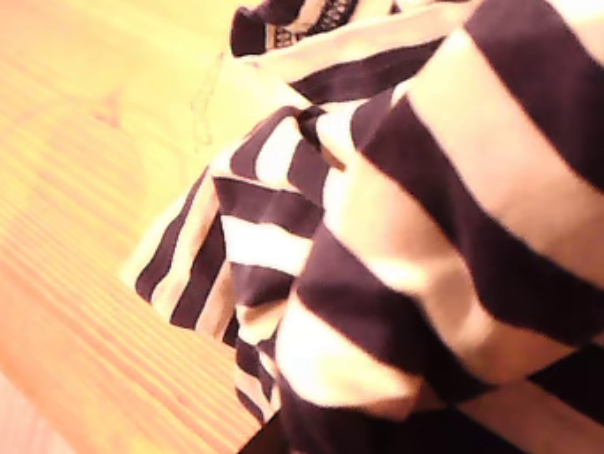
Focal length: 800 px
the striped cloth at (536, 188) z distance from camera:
9.4cm
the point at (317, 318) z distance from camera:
10.3cm
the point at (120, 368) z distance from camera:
31.7cm
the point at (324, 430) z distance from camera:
10.0cm
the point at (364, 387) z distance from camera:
9.9cm
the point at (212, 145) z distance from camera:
29.5cm
